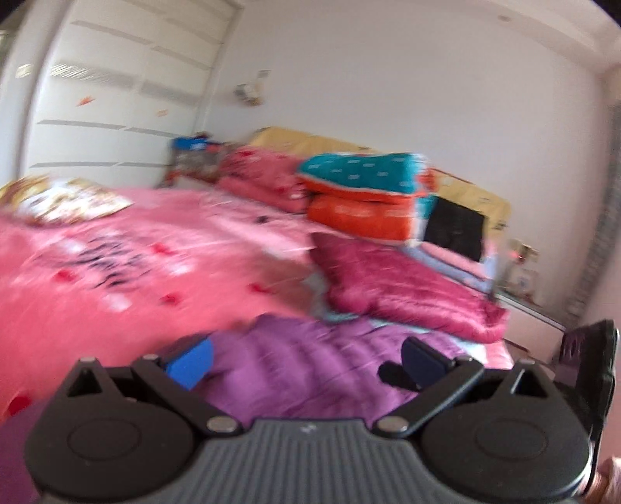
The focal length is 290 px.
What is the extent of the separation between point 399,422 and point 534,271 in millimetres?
2055

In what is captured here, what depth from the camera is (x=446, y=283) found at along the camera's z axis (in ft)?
1.949

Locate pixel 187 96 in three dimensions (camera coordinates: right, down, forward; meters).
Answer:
(-1.063, -1.520, 2.022)

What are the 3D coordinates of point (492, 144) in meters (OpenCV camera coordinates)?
(1.177, -0.825, 1.470)

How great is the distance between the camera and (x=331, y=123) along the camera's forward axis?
1869 mm

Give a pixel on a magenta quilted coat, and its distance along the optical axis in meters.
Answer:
[400,287], 0.529 meters

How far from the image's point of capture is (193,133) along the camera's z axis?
2.282 meters

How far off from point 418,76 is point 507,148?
76.6 centimetres

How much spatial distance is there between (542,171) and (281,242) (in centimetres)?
175.0

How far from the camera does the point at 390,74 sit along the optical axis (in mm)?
1624

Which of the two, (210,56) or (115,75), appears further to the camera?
(210,56)

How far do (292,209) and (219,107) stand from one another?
1477mm

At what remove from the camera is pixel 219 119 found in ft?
7.242

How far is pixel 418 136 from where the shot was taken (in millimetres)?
1664

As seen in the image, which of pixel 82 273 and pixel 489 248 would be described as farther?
pixel 489 248

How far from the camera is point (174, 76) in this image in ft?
5.833

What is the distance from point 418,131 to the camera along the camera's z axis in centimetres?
165.7

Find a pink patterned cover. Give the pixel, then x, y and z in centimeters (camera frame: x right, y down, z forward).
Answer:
(117, 264), at (-36.3, -1.4, 45.9)

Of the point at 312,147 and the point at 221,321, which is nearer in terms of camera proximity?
the point at 221,321
